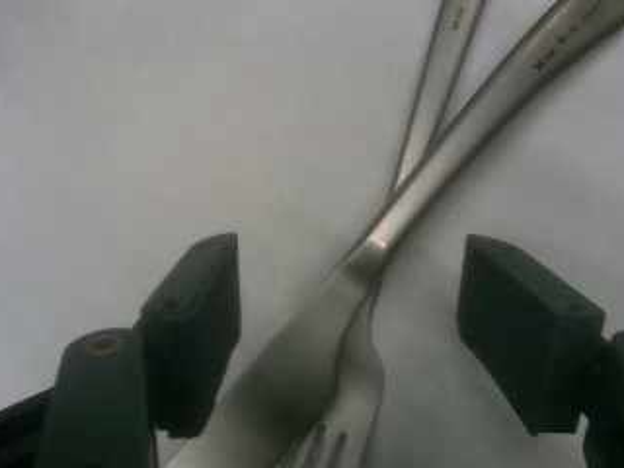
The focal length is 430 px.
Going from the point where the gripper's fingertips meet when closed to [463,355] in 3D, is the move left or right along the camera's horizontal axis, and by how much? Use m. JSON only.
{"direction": "right", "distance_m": 0.031}

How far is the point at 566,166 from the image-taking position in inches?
4.63

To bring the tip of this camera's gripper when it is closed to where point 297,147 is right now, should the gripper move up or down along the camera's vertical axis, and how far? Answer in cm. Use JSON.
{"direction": "up", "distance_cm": 3.4}

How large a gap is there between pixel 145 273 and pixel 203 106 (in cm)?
5.8

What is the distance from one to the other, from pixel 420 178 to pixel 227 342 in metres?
0.065

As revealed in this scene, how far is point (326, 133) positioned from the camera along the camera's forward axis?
0.131m

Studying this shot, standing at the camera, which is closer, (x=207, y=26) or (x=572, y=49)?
(x=572, y=49)

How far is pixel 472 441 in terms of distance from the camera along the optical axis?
0.353 ft

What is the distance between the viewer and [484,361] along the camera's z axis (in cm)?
8.4

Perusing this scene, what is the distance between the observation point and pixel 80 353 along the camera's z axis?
61 mm

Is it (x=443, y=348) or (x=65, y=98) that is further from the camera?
(x=65, y=98)

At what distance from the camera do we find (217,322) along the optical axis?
3.11 inches

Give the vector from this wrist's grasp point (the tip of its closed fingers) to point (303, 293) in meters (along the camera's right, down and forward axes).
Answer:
(-0.011, 0.010, 0.010)

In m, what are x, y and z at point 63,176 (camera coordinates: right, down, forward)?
(-0.085, -0.020, 0.143)

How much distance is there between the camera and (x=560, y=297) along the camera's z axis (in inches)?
2.68

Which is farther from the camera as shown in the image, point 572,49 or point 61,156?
point 61,156

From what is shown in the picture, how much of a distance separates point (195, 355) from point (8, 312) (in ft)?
0.345

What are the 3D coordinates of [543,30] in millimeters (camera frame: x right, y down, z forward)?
(64, -57, 117)

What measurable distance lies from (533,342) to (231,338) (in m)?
0.057

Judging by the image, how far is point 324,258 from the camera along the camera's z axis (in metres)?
0.123

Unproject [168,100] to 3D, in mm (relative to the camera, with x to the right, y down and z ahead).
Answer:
(-48, -45, 143)

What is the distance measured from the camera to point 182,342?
0.066 m

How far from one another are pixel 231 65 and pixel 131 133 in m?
0.041

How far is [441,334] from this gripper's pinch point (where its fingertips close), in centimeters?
3.3

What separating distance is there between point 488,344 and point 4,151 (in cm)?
16.6
